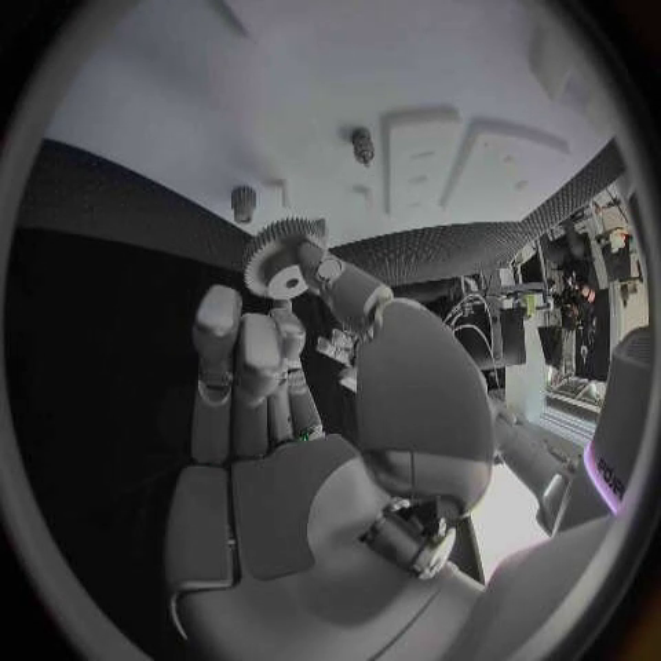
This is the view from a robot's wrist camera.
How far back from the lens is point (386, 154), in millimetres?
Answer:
Approx. 111 mm
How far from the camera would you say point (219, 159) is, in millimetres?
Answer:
Approx. 97 mm
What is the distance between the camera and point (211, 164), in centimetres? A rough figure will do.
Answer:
Approx. 10 cm
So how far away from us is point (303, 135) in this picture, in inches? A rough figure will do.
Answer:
Approx. 4 in
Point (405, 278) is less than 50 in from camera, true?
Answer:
Yes
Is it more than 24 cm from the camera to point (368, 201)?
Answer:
No
